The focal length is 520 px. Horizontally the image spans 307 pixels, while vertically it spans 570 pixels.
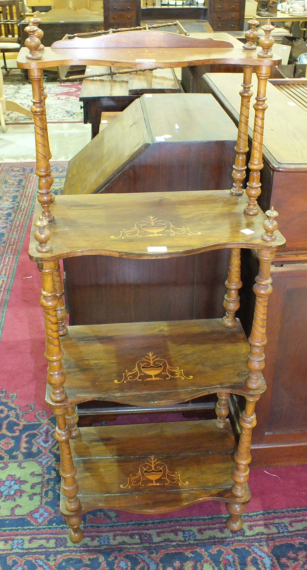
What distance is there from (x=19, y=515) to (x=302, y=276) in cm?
132

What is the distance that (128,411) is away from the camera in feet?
7.25

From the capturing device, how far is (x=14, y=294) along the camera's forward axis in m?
3.14

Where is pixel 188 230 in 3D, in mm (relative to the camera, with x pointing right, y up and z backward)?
(97, 153, -1436)

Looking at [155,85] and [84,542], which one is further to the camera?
[155,85]

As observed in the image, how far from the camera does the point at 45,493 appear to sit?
1.97 metres

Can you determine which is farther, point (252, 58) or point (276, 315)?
point (276, 315)

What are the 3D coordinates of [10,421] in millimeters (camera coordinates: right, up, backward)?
(-638, -609, -2301)

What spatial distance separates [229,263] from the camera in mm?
2049

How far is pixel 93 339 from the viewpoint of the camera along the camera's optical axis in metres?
1.78

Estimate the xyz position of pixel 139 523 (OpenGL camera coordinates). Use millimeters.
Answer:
(-51, -869, -1874)

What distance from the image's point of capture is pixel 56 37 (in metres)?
7.87

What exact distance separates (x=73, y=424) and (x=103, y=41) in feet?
4.33

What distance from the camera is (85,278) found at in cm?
205

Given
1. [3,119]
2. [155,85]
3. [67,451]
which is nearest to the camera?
[67,451]

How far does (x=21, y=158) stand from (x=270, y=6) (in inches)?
225

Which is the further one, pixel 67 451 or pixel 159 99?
pixel 159 99

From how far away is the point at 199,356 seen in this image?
1716 millimetres

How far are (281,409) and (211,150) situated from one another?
3.30 ft

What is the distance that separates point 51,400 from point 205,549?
79 centimetres

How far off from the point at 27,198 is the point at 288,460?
3.05 m

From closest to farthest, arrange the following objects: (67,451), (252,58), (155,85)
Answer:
(252,58)
(67,451)
(155,85)

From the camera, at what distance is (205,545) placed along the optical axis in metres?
1.80
